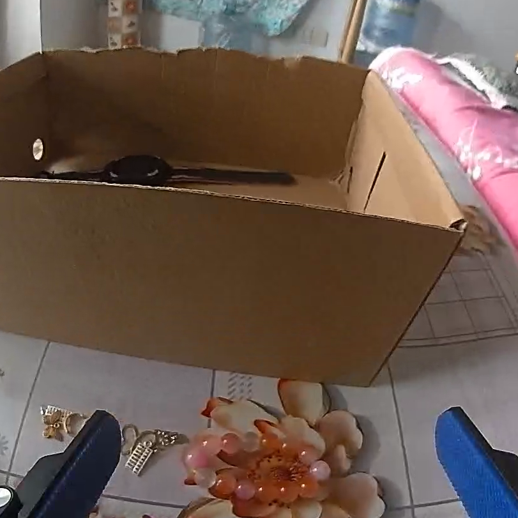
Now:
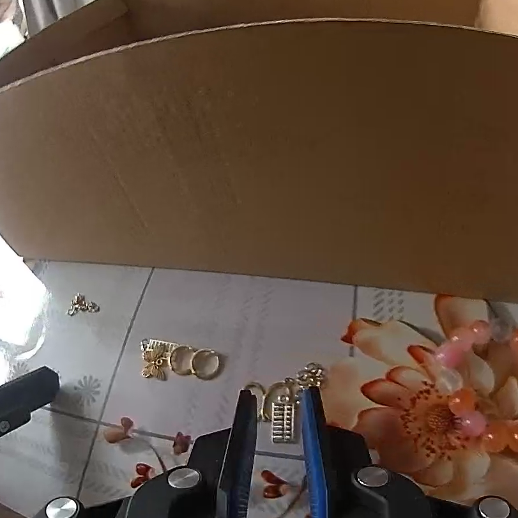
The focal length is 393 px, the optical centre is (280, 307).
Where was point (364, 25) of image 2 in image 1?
[230, 200]
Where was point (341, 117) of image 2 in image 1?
[206, 258]
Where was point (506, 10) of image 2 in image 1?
[377, 130]
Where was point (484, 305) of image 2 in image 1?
[319, 388]
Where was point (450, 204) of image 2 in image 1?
[287, 319]
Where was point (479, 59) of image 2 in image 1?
[313, 227]
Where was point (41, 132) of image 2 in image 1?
out of view
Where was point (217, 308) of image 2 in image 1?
[102, 382]
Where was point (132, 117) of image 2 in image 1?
[48, 232]
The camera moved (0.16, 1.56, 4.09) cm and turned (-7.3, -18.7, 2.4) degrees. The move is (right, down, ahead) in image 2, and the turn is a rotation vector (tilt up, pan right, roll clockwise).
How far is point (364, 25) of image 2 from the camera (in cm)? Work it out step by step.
Match in image 1: (230, 200)
Lens distortion: too large to triangulate
Estimated depth ≈ 7.1 cm
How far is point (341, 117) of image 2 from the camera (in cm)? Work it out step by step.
Match in image 1: (206, 258)
Lens distortion: too large to triangulate
Estimated depth ≈ 9.5 cm
